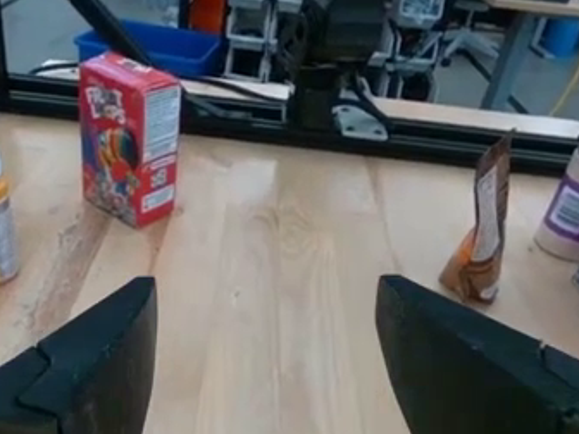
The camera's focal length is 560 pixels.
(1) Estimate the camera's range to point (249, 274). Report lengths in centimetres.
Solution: 42.4 centimetres
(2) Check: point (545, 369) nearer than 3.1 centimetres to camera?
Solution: No
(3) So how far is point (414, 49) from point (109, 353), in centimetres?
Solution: 222.4 centimetres
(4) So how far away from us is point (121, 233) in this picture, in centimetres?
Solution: 44.0 centimetres
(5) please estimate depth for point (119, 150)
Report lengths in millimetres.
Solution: 421 millimetres
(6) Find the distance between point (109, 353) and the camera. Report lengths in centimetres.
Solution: 7.1 centimetres
